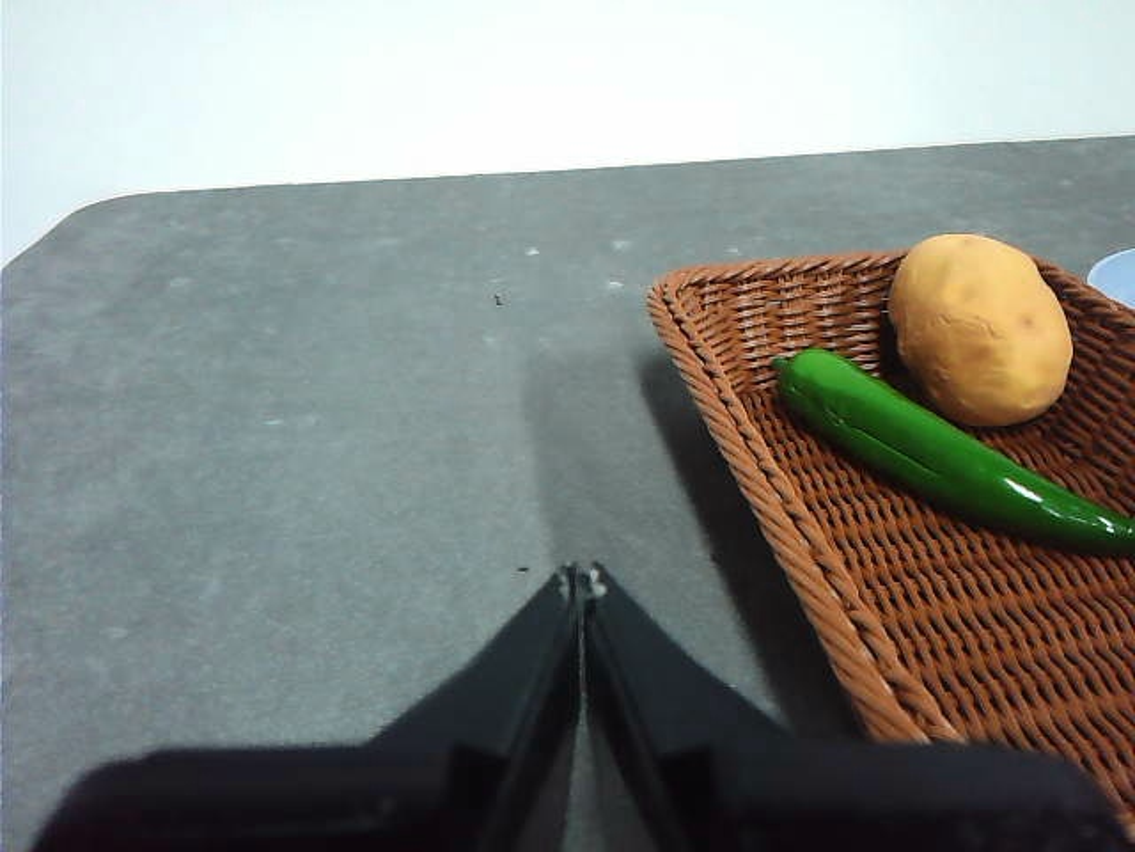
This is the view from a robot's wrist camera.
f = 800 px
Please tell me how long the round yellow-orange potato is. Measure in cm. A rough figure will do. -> 9 cm.
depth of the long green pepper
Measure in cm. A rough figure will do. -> 30 cm.
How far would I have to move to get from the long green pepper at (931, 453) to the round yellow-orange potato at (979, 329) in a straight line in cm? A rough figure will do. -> 7 cm.
